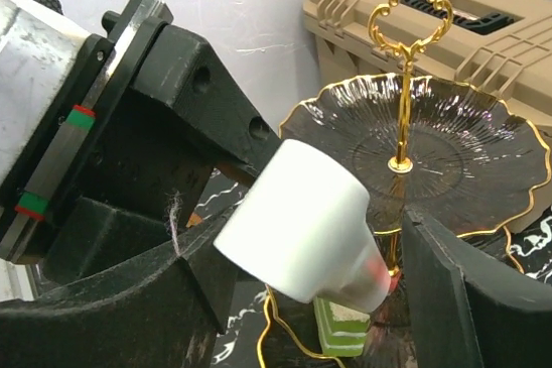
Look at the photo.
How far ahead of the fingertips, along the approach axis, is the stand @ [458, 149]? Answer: ~0.115 m
